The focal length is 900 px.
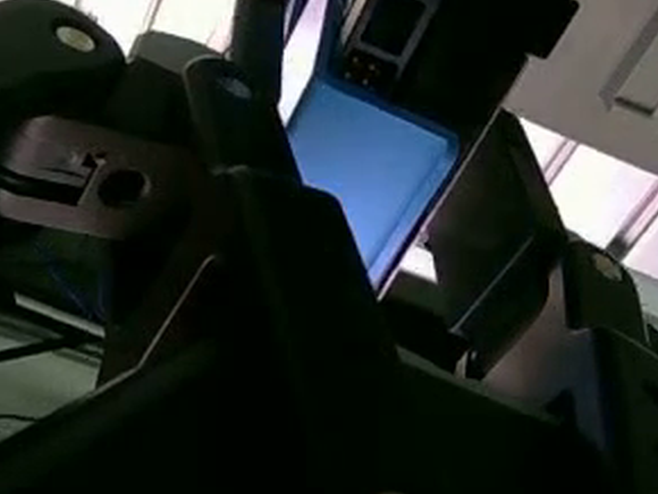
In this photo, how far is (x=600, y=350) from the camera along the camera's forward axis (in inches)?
3.94

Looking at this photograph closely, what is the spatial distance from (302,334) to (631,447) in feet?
0.11

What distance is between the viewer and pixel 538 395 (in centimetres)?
10.5

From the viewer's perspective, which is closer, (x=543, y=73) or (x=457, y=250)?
(x=457, y=250)

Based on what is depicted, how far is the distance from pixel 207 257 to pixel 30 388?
54.32 inches

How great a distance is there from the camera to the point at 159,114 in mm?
111

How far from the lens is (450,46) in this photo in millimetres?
112

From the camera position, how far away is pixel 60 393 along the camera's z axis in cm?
138.9

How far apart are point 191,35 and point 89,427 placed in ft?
0.74

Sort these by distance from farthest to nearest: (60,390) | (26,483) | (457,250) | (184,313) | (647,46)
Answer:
(60,390)
(647,46)
(457,250)
(184,313)
(26,483)

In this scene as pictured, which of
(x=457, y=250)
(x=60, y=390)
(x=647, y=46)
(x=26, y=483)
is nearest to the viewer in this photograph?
(x=26, y=483)

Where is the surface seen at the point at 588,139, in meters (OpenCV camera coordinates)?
(0.082, -0.034, 0.284)

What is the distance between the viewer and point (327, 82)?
0.11 metres

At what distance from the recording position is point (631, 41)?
0.26 metres

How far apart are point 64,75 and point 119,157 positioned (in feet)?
0.04

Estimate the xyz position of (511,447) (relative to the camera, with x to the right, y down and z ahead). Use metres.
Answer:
(0.017, 0.019, 0.088)

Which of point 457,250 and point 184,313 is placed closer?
point 184,313

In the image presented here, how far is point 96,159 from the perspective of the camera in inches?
4.02

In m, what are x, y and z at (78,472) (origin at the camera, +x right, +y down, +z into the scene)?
(-0.019, 0.017, 0.068)

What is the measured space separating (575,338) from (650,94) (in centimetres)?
18.5

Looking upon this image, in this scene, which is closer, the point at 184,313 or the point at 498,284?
the point at 184,313

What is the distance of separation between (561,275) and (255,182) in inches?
1.78

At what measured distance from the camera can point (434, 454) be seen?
0.07m
